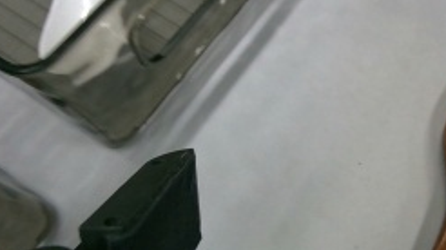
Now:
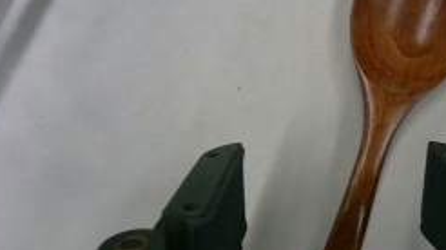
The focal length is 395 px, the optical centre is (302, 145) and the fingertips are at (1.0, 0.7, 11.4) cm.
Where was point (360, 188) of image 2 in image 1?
[444, 248]
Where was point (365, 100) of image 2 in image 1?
out of view
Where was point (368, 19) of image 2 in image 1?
out of view
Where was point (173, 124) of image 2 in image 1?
[310, 180]
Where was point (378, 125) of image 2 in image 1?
out of view
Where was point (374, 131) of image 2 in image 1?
out of view
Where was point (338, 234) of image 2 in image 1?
out of view
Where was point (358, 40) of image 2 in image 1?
out of view
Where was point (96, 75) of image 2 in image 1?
[261, 136]
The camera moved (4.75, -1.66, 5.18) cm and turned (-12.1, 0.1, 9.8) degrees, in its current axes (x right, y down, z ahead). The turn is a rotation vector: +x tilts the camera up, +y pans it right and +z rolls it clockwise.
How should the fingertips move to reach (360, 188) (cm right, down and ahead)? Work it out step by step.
In image 1: (444, 248)
Lens distortion: small
With the camera's turn undone = (444, 248) rotated by (12.1, -0.1, -9.8) degrees = (448, 138)
Shift in x = 448 − 360 = 88 px
Pixels from centre = 448 − 302 = 146 px
Depth = (focal length × move right − pixels from centre × move ahead) ÷ shift = (395 × 4.75 − 146 × 5.18) ÷ 88 = (1876.25 − 756.28) ÷ 88 = 1119.97 ÷ 88 = 12.7 cm
Right of the camera = (x − centre x) × depth ÷ focal length = (360 − 302) × 12.7 ÷ 395 = 1.9 cm
Down from the camera = (y − centre y) × depth ÷ focal length = (188 − 145) × 12.7 ÷ 395 = 1.4 cm
From the fingertips = (right, down, depth) − fingertips = (1.9, 1.4, 12.7) − (1.0, 0.7, 11.4) = (0.9, 0.7, 1.3) cm
Is that point where the fingertips would close? maybe
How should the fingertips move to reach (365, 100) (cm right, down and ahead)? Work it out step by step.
In image 1: out of view, so can't triangulate
Depth ≈ 13.1 cm
Right of the camera = (x − centre x) × depth ÷ focal length = (365 − 302) × 13.1 ÷ 395 = 2.1 cm
Down from the camera = (y − centre y) × depth ÷ focal length = (100 − 145) × 13.1 ÷ 395 = -1.5 cm
From the fingertips = (right, down, depth) − fingertips = (2.1, -1.5, 13.1) − (1.0, 0.7, 11.4) = (1.1, -2.2, 1.7) cm
Is that point where the fingertips would close? no
